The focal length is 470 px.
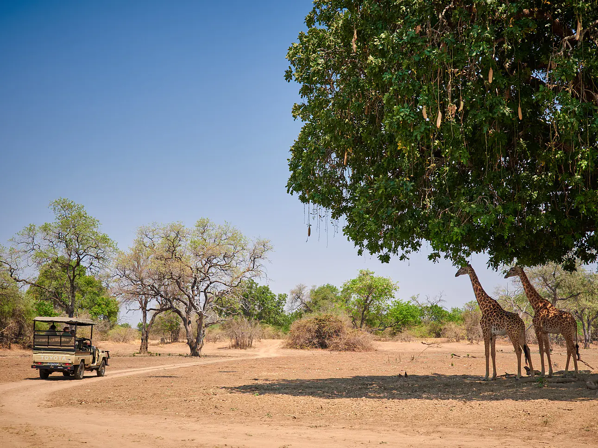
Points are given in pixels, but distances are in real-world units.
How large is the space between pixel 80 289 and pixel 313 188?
121ft

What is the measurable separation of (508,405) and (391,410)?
2.65 meters

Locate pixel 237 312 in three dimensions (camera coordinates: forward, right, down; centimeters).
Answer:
(3631, -476, 682)

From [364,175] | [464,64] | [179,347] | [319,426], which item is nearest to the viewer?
[319,426]

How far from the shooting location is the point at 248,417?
32.8 feet

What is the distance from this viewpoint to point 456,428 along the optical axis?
862cm

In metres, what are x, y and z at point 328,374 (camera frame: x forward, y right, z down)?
(19.77, 1.25, 6.34)

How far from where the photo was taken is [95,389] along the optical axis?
49.5 feet

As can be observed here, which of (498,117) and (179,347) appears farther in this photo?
(179,347)

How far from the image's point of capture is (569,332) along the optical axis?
14.2m

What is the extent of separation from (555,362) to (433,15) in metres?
19.2

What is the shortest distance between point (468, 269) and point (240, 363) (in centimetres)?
1530

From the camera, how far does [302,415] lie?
33.2 feet

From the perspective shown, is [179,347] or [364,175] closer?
[364,175]

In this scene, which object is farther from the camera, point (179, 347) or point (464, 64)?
point (179, 347)

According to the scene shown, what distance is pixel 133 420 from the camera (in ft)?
32.3

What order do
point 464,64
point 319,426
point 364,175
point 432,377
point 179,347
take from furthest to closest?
point 179,347
point 432,377
point 364,175
point 464,64
point 319,426

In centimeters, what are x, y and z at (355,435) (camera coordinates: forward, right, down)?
(825, 98, 371)

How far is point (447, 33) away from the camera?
10672mm

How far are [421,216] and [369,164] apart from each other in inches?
111

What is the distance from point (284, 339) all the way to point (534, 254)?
4179 centimetres

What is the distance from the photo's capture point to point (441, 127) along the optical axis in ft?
35.5

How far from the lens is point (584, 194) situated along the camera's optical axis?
10.3 m
